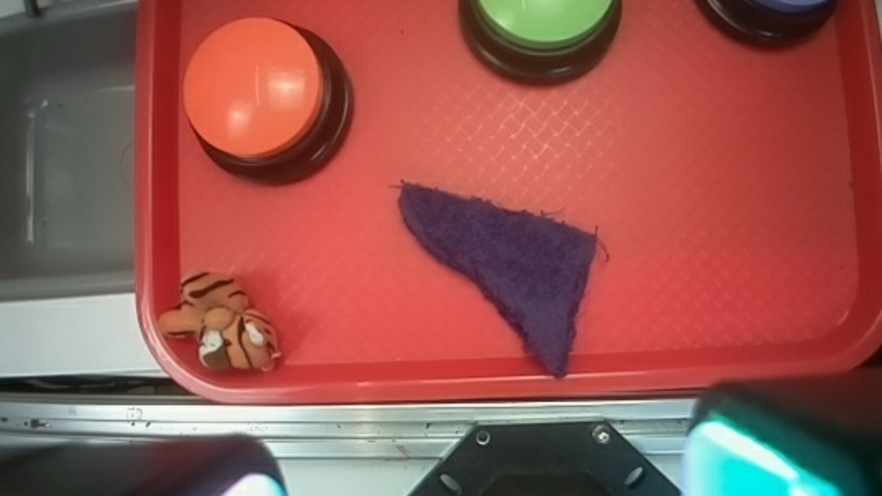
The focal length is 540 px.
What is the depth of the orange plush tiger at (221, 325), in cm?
27.0
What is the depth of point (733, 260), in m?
0.295
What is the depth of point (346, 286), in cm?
29.3
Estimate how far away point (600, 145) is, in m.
0.296
